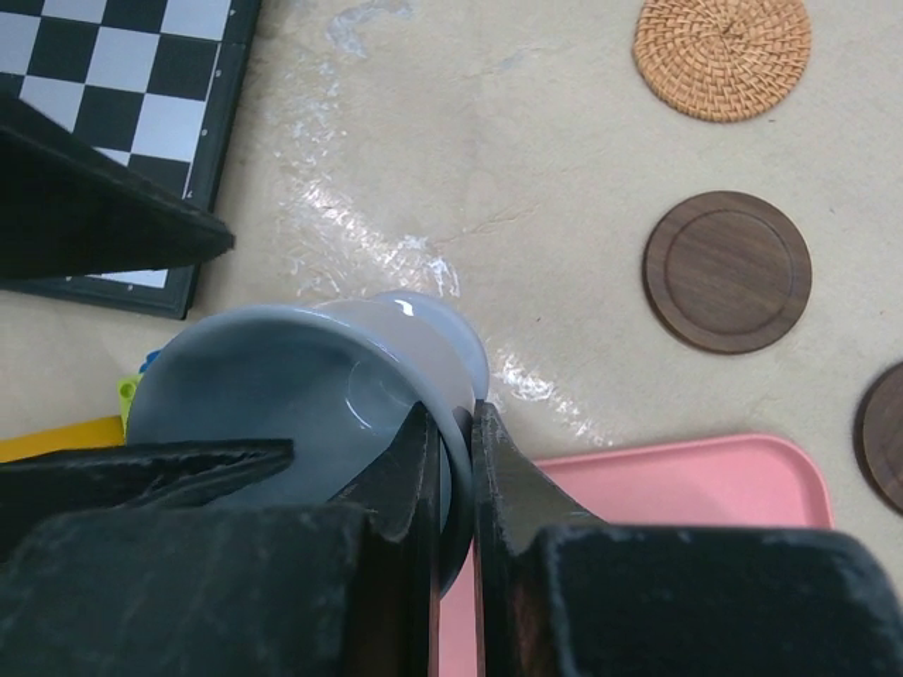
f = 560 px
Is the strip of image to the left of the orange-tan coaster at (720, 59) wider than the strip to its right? Yes.
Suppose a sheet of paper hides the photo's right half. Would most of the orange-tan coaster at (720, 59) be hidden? Yes.
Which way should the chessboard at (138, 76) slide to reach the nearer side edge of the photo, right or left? Left.
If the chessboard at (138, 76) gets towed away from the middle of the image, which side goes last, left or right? Right.
